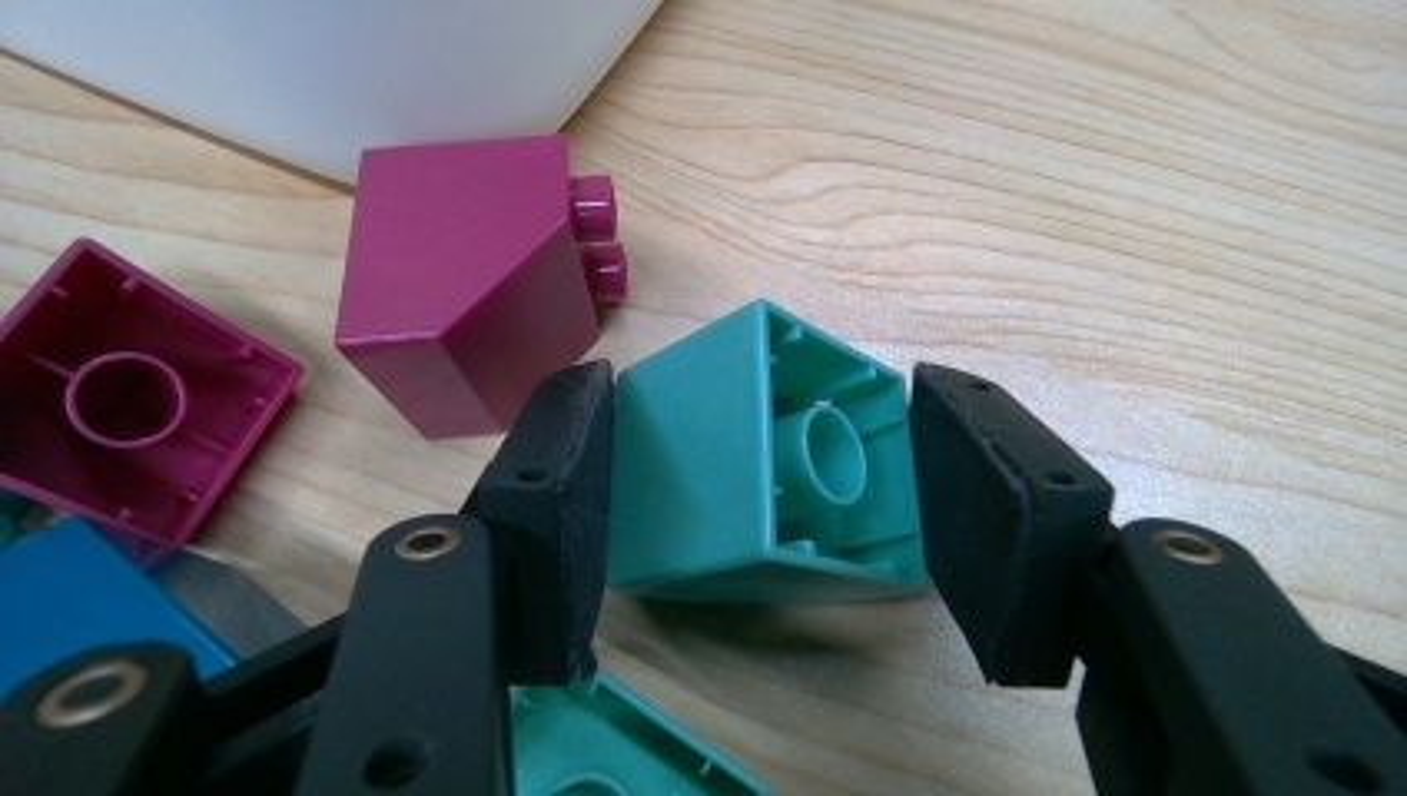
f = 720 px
Could you estimate how far the magenta brick at pixel <486, 257> is from the camera, in cm? 9.3
teleop here, will the magenta brick at pixel <486, 257> fit between the pads at 1.9 cm open? (yes/no) No
